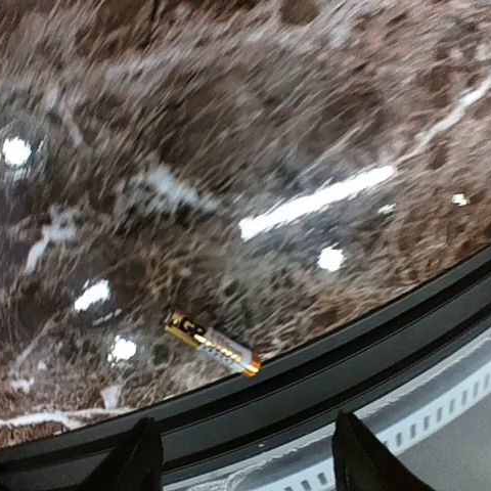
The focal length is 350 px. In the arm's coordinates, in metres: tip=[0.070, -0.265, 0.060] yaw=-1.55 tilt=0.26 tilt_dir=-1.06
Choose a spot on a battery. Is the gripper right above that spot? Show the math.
Battery: at (206, 340)
Going straight down, the gripper lands at: (219, 346)
Offset right in the picture ≈ -0.005 m
Offset up in the picture ≈ 0.004 m
Picture right, in the arm's axes = (cos(yaw), sin(yaw)) = (cos(-1.55), sin(-1.55)) = (0.021, -1.000)
Picture up, in the arm's axes = (-sin(yaw), cos(yaw)) = (1.000, 0.021)
Move = offset right × picture right + offset up × picture up = -0.005 × (0.021, -1.000) + 0.004 × (1.000, 0.021) = (0.004, 0.005) m
New position = tip + move = (0.070, -0.265) + (0.004, 0.005) = (0.074, -0.260) m
Length of the move = √(0.004² + 0.005²) = 0.006 m
Lined up (within 0.02 m)? 0.006 < 0.02, so yes
